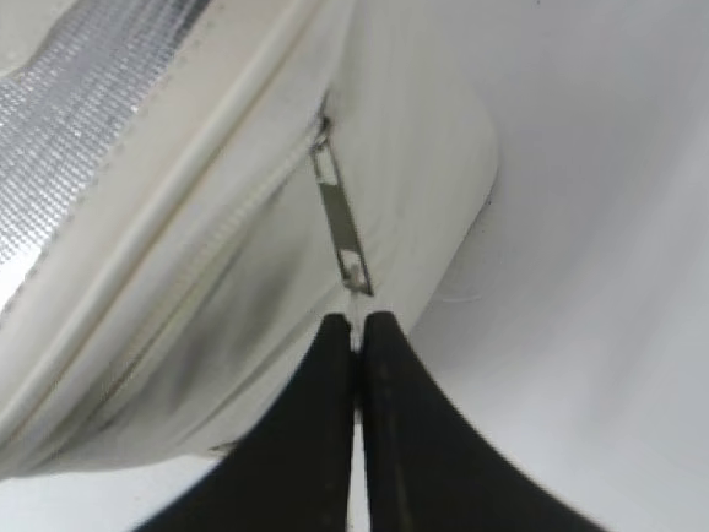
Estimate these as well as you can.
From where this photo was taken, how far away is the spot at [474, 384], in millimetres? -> 169 millimetres
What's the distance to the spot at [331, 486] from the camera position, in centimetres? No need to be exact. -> 7 centimetres
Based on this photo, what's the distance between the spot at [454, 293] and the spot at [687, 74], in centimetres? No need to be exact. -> 9 centimetres
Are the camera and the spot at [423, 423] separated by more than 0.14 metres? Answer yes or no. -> No
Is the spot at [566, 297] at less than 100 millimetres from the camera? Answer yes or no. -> No
